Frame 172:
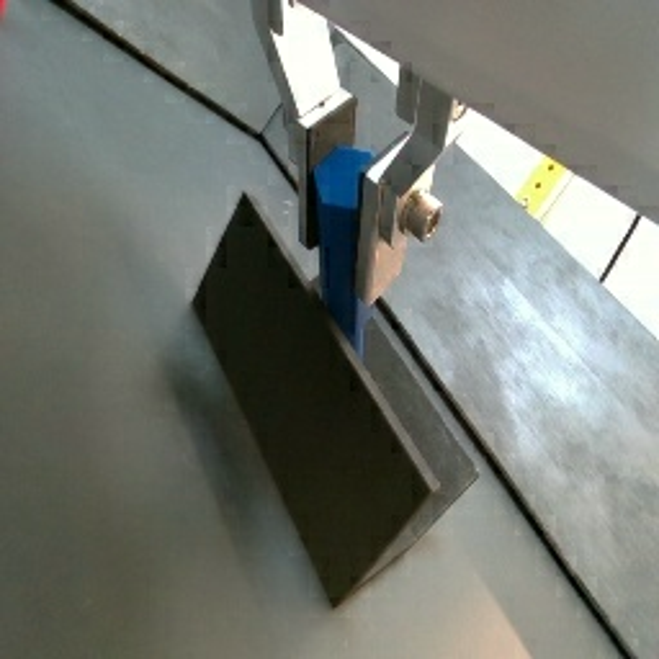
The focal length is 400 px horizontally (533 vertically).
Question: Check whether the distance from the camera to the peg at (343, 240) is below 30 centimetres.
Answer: Yes

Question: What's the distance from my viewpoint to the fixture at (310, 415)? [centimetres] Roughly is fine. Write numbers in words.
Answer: Fifteen centimetres

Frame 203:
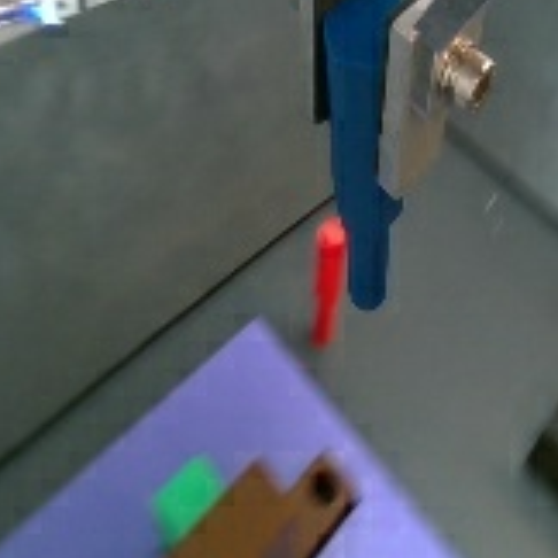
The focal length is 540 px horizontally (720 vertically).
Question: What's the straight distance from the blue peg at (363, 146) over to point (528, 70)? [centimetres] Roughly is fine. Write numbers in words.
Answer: Fifty-six centimetres

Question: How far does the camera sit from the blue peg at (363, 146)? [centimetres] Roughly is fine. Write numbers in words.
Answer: Fourteen centimetres

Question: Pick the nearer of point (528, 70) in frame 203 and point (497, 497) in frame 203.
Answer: Point (497, 497) in frame 203

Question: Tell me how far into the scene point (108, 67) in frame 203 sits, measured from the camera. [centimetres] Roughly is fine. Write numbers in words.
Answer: Forty-five centimetres

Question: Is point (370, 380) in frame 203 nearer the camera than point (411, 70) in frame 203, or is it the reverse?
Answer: Point (411, 70) in frame 203

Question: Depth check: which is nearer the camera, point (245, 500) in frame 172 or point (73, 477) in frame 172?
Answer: Point (73, 477) in frame 172

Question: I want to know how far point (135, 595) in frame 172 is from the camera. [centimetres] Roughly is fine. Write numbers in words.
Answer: Ten centimetres

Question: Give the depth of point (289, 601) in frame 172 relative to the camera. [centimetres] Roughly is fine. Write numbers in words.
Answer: Thirteen centimetres

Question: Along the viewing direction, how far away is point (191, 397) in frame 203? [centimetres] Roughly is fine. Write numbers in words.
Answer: Thirty-nine centimetres

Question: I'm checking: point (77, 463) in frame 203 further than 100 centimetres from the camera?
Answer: No

